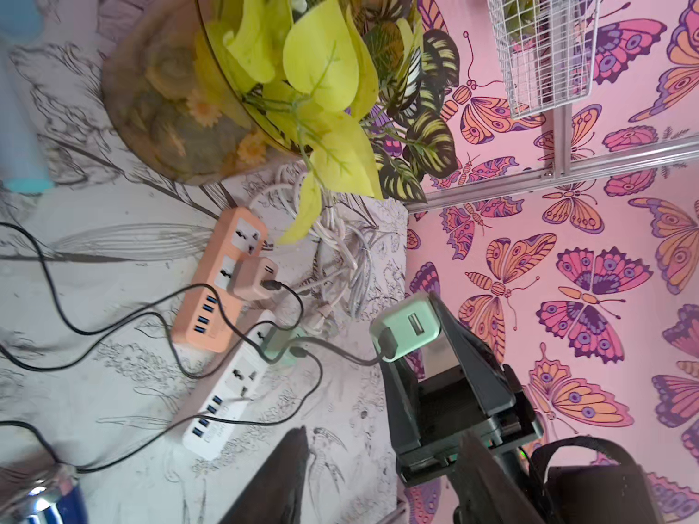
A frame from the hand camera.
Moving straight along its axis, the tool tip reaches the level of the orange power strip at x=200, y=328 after 20.2cm.
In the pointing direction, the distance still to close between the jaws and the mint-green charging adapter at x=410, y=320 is 9.3cm.
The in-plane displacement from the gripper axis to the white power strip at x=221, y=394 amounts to 17.5cm to the left and 17.4cm down.
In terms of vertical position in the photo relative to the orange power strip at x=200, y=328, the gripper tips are further down.
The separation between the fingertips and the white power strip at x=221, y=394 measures 30.7cm.
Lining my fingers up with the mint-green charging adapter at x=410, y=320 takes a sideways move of 1.5cm to the right.
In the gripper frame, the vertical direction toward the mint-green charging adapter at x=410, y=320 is down.
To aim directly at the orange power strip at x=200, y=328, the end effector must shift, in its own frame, down.
